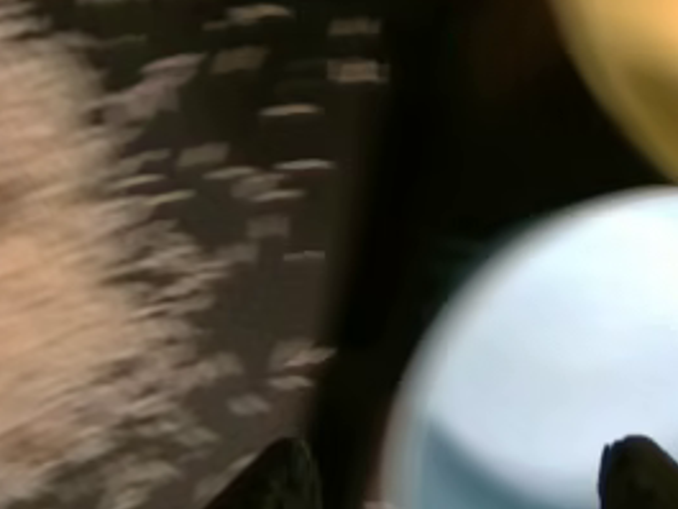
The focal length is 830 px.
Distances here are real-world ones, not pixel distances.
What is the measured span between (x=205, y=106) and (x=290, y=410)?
3.07 inches

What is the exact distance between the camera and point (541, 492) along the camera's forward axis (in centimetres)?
23.0

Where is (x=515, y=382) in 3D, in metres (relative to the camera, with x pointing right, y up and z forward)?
(0.047, -0.034, 0.220)

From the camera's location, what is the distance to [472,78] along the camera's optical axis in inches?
7.91

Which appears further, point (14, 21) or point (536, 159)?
point (536, 159)

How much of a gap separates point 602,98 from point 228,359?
0.375 ft

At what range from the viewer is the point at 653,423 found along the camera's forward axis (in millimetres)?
228

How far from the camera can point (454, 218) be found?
0.209m

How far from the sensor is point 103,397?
8.23 inches

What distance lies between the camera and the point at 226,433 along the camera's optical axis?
0.215 m

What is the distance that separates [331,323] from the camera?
0.211 m

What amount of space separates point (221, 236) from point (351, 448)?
0.065 metres

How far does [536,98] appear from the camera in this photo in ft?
0.670

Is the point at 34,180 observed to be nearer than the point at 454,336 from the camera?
Yes

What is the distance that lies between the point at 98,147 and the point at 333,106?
5.4cm

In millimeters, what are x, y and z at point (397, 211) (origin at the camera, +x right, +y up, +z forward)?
(15, 11, 206)

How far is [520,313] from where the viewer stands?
0.215 metres

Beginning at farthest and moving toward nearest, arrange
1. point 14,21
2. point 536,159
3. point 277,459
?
point 536,159, point 14,21, point 277,459

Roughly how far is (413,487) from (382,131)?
0.310 ft

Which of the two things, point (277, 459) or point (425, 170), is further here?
point (425, 170)

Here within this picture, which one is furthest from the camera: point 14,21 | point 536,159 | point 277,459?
point 536,159

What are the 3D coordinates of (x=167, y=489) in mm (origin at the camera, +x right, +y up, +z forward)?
(-41, -57, 217)

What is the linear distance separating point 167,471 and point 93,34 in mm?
106
